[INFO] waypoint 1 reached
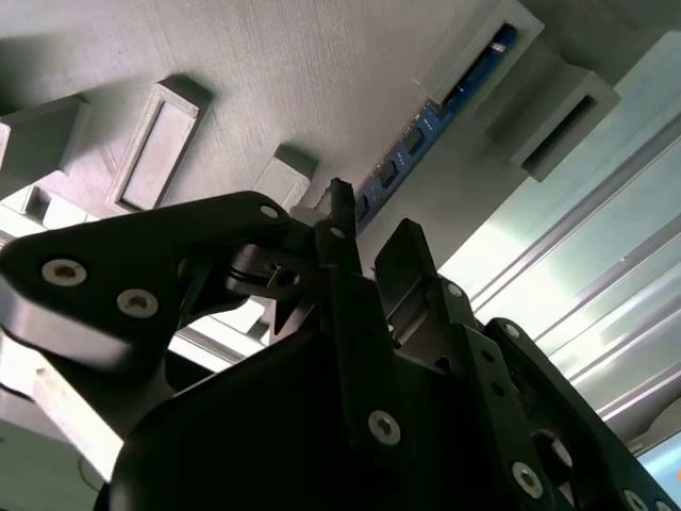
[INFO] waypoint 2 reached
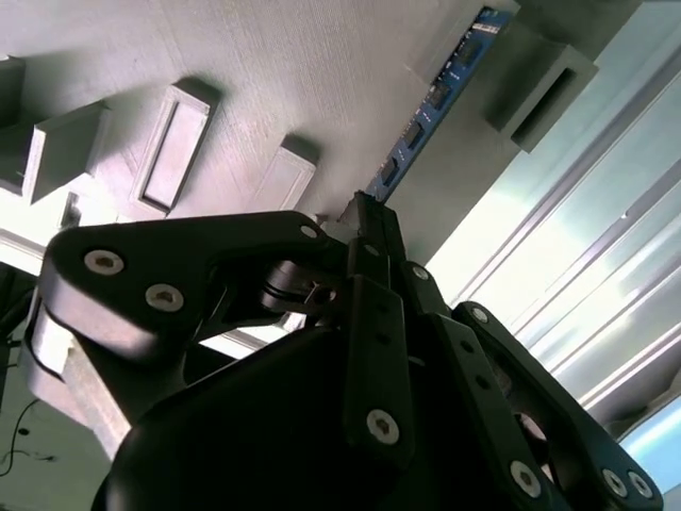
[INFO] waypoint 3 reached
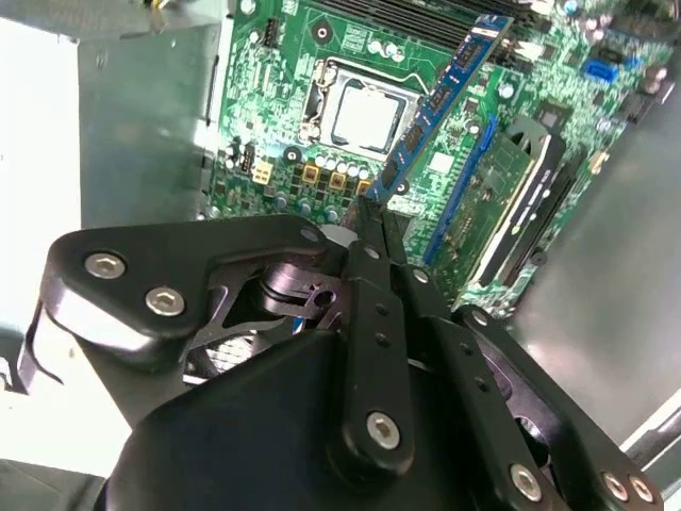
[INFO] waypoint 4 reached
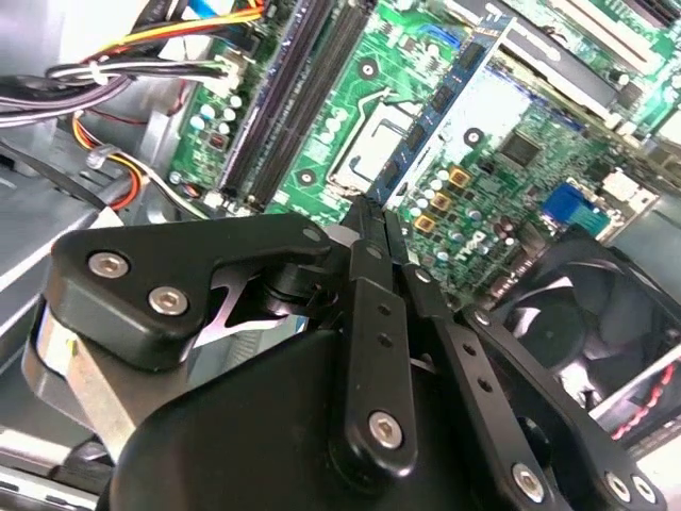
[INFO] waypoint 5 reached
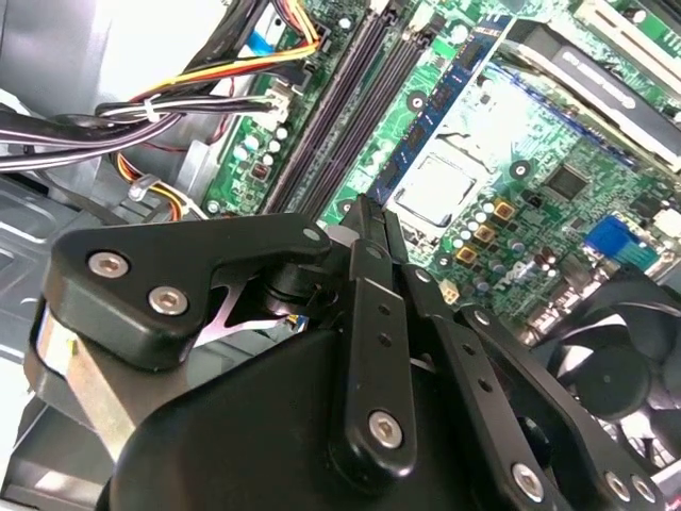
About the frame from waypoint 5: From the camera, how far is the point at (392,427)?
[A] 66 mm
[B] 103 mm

[A]

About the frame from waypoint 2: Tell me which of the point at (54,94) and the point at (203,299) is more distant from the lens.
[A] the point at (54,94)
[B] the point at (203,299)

[A]

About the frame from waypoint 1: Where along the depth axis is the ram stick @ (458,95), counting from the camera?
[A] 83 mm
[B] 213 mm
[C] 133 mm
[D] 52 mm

[C]

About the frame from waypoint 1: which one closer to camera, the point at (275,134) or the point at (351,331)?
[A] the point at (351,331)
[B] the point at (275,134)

[A]

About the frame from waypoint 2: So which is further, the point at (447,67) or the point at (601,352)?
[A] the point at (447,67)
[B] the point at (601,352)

[B]

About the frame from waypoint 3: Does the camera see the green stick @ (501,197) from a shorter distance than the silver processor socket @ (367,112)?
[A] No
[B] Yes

[B]

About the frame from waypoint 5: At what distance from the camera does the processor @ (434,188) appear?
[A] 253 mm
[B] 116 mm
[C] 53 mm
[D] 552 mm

[A]

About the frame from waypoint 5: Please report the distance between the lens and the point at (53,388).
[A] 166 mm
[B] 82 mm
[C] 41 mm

[B]

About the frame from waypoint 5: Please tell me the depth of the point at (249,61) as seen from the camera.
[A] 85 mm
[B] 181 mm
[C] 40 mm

[B]

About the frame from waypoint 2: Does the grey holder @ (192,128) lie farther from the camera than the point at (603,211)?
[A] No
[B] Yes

[A]

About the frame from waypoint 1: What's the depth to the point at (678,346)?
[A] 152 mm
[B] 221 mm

[B]

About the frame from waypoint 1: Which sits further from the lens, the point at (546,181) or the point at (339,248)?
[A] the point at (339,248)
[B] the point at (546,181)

[B]

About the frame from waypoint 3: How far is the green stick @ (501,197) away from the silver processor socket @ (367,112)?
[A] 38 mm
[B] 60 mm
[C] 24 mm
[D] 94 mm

[D]

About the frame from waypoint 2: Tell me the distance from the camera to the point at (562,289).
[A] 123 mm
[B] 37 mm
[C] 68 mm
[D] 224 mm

[D]

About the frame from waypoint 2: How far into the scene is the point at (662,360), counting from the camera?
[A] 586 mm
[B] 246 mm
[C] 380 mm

[B]

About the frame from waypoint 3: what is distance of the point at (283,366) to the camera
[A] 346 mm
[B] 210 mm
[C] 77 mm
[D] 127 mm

[C]

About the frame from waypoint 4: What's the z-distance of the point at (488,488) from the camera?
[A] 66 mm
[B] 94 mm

[A]

